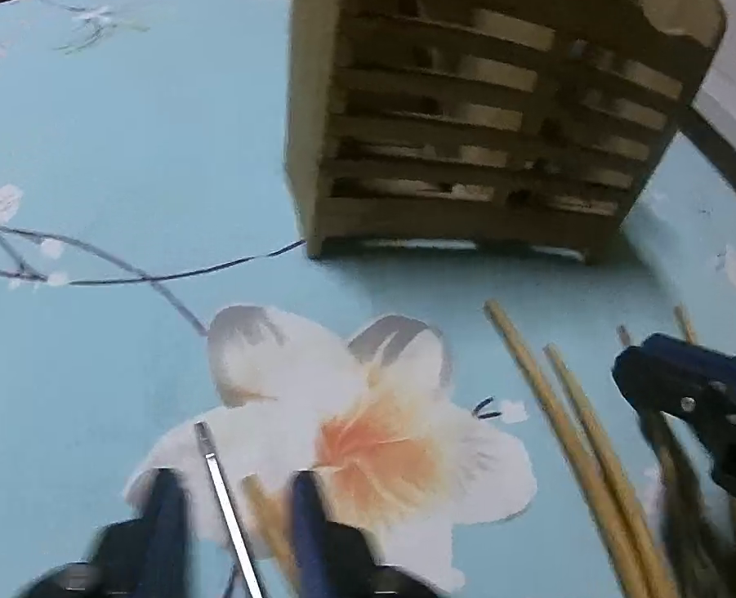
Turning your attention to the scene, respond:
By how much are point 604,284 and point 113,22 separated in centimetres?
34.9

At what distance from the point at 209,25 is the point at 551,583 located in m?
0.361

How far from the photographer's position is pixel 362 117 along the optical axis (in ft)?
0.455

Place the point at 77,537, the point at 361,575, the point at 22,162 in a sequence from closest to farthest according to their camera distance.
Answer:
1. the point at 361,575
2. the point at 77,537
3. the point at 22,162

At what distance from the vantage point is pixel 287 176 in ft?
0.663

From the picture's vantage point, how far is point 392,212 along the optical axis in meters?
0.171

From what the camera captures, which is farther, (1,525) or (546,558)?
(546,558)

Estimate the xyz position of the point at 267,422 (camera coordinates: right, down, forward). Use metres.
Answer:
(-0.027, 0.034, 0.132)

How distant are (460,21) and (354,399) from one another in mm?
110

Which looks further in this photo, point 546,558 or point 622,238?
point 622,238

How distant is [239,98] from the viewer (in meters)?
0.239

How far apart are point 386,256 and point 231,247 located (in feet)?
0.183

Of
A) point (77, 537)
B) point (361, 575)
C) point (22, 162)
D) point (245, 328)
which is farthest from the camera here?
point (22, 162)

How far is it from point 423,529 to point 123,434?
85 mm

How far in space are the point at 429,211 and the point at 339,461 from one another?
0.297ft

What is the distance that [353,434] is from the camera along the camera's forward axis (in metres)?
0.137

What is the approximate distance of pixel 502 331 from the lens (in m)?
0.176

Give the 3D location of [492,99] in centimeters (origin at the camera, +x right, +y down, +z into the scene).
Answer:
(4.1, -6.1, 14.4)

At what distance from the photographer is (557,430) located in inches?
6.14

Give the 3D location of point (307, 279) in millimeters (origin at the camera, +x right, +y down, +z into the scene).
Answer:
(-20, -6, 169)

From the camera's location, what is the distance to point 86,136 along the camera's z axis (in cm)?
19.7

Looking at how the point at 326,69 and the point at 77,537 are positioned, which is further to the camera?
the point at 326,69

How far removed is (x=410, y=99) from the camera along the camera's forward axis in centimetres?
13.9
